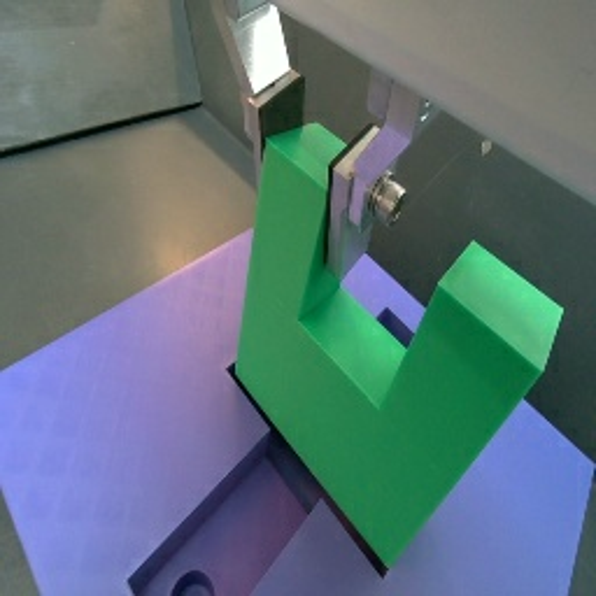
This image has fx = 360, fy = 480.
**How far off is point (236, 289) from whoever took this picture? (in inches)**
That's 9 in.

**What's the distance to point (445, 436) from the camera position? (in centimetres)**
Approximately 11 cm.

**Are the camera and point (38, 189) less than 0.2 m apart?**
No.

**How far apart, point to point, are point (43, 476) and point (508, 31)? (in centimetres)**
That's roughly 19 cm.

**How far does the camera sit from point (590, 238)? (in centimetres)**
24 cm.

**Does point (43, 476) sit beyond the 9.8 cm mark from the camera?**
Yes.

